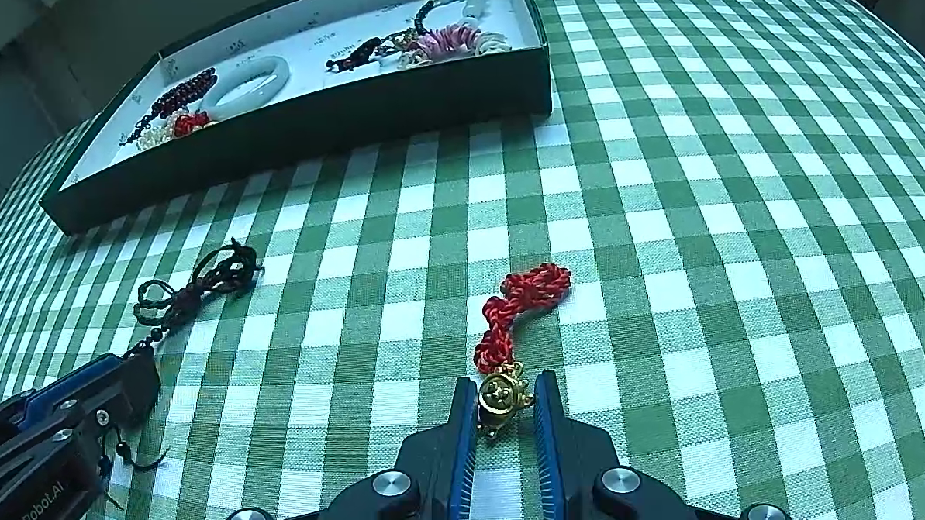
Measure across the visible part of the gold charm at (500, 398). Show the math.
True size ≈ 1.2 cm
Edge pixels: (483, 380), (515, 414)
Size in pixels = sqrt((515 - 483)^2 + (414 - 380)^2) = 47 px
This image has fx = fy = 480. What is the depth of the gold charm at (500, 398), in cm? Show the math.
Depth = focal length * true size / size in pixels = 480 * 1.2 / 47 = 12.3 cm
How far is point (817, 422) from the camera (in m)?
0.110
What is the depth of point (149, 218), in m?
0.206
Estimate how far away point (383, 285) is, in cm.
15.8
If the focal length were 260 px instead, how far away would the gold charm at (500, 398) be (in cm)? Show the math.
Depth = focal length * true size / size in pixels = 260 * 1.2 / 47 = 6.6 cm
